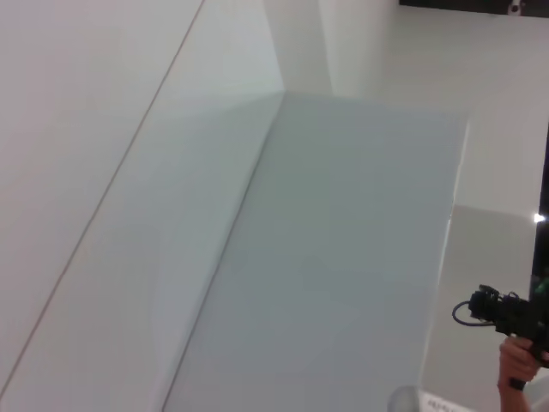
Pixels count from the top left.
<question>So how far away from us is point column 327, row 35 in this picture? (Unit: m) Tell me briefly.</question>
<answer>Roughly 1.561 m.</answer>
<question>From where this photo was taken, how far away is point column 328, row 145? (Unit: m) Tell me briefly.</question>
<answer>I'd say 1.059 m.</answer>
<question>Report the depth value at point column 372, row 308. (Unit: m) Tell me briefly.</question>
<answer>Point column 372, row 308 sits about 0.896 m away.</answer>
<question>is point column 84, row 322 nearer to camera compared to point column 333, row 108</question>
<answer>Yes</answer>
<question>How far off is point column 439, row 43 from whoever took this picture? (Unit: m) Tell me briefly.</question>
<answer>Somewhere near 2.460 m.</answer>
